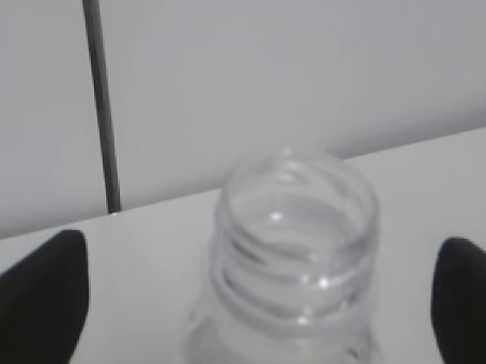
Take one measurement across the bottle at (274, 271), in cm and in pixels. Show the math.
Real span ≈ 10.1 cm
Endpoints: (206, 271), (373, 271)
Span in pixels = 373 - 206 = 167 px
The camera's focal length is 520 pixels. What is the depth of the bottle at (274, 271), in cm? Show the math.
Depth = focal length × real span / span in pixels = 520 × 10.1 / 167 = 31.4 cm
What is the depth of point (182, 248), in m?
0.330
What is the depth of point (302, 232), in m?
0.348
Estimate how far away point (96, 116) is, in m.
0.332
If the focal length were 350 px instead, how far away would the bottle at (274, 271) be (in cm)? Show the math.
Depth = focal length × real span / span in pixels = 350 × 10.1 / 167 = 21.2 cm
